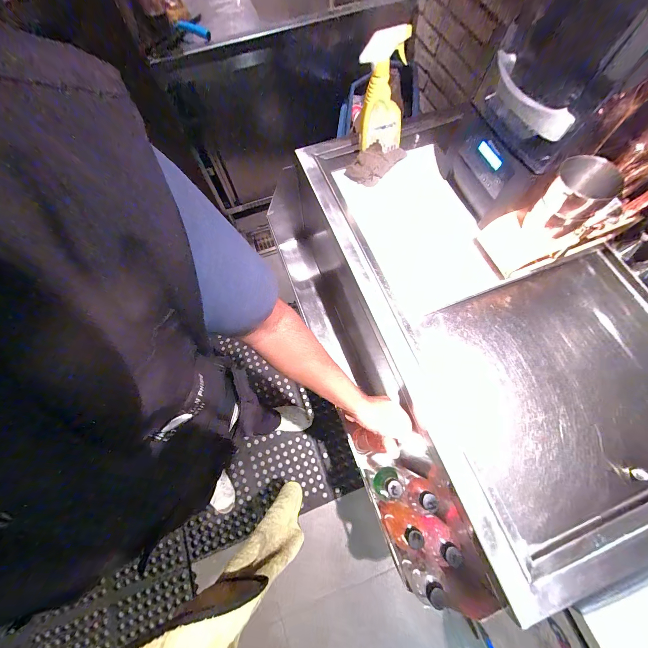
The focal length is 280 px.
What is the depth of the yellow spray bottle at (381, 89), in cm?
59.1
